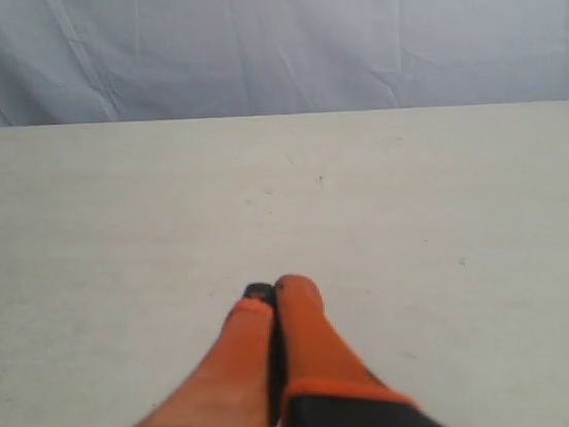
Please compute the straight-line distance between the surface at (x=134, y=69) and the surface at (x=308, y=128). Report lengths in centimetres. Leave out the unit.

25.7

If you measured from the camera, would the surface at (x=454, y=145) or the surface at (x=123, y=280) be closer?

surface at (x=123, y=280)

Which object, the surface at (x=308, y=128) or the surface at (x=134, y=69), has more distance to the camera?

surface at (x=134, y=69)

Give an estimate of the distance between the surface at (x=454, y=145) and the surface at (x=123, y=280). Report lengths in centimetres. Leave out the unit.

30.5

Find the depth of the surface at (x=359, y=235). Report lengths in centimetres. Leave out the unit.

37.7

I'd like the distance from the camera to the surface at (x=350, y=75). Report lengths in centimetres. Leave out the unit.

57.8

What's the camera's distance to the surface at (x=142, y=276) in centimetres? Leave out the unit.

37.5

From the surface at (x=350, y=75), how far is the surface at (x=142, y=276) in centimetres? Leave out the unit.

34.0

